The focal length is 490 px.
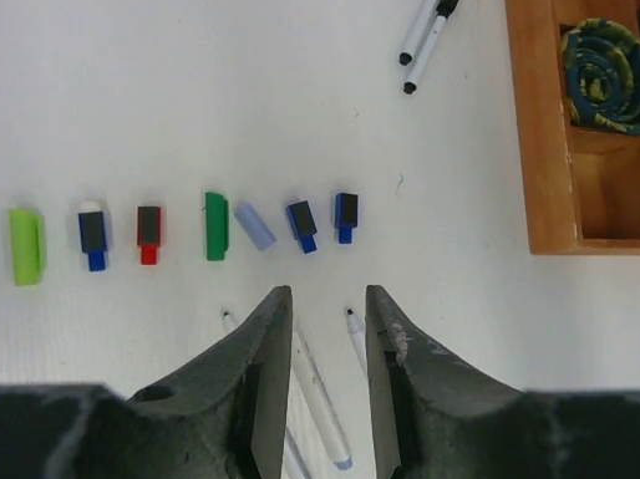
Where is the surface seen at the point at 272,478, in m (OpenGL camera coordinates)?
(-0.009, -0.047, -0.096)

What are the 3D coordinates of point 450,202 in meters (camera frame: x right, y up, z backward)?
(0.097, 0.028, -0.361)

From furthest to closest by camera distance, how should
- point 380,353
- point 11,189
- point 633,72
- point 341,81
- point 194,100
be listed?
point 633,72 → point 341,81 → point 194,100 → point 11,189 → point 380,353

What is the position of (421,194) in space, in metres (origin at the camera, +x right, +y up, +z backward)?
(0.074, 0.033, -0.354)

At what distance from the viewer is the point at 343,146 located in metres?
0.340

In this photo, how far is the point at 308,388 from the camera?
307 millimetres

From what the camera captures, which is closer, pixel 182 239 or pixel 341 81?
pixel 182 239

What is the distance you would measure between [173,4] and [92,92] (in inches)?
3.17

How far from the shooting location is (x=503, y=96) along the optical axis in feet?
1.283

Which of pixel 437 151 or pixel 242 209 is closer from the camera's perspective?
pixel 242 209

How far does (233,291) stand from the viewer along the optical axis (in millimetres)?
303

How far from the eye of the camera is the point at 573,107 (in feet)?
1.122

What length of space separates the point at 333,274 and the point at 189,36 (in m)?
0.182

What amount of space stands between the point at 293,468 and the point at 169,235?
15.9cm

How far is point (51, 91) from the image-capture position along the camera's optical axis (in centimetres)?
28.7

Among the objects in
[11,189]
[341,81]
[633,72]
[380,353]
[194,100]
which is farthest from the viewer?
[633,72]

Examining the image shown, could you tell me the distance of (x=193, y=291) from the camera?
29.6cm

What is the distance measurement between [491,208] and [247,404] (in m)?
0.334

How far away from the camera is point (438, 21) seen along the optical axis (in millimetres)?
371

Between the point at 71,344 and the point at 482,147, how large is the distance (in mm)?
314

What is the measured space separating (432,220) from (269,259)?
4.91 inches

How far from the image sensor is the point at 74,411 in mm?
34
